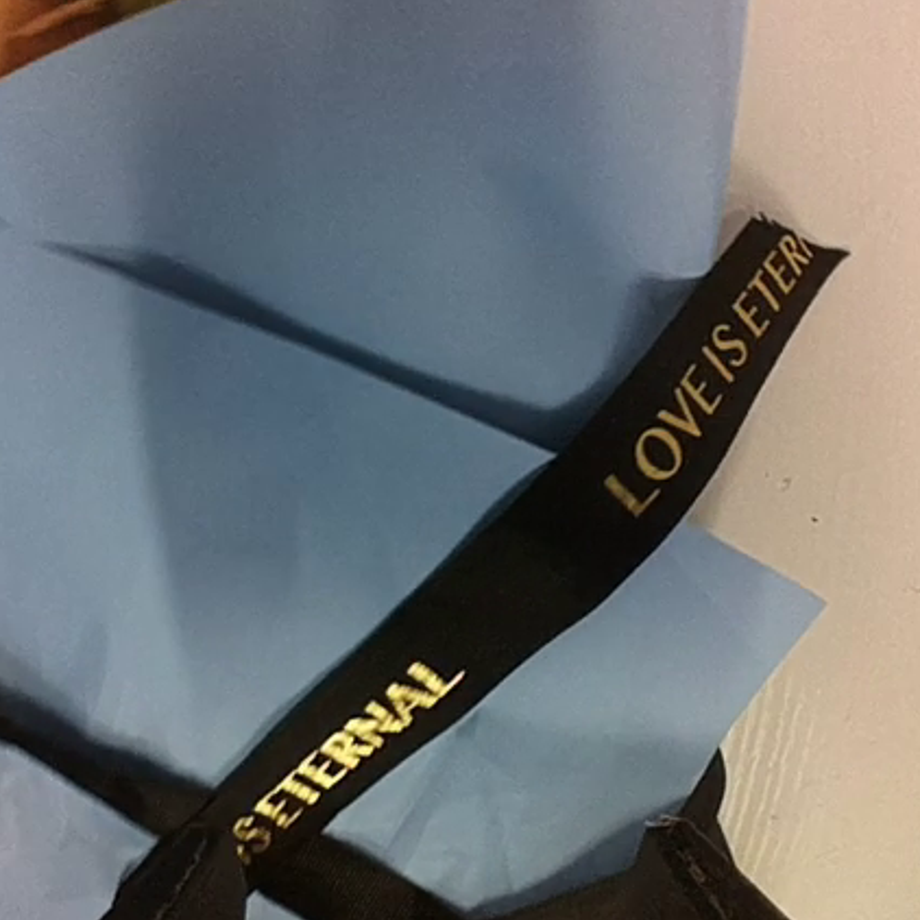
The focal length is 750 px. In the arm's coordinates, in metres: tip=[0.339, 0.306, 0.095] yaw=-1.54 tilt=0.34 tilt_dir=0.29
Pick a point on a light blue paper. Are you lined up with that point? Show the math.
Light blue paper: pixel (142, 504)
Spot straight below the gripper: (469, 717)
Offset right in the image ~ -0.060 m
Offset up in the image ~ 0.043 m
Image right, in the arm's axes = (cos(yaw), sin(yaw)) = (cos(-1.54), sin(-1.54)) = (0.031, -1.000)
Image up, in the arm's axes = (-sin(yaw), cos(yaw)) = (1.000, 0.031)
Move = offset right * image right + offset up * image up = -0.060 * (0.031, -1.000) + 0.043 * (1.000, 0.031) = (0.041, 0.061) m
Target = tip + move = (0.339, 0.306) + (0.041, 0.061) = (0.380, 0.367) m
Distance to move = sqrt(0.041**2 + 0.061**2) = 0.073 m
Lined up (within 0.02 m)? 0.073 >= 0.02, so no
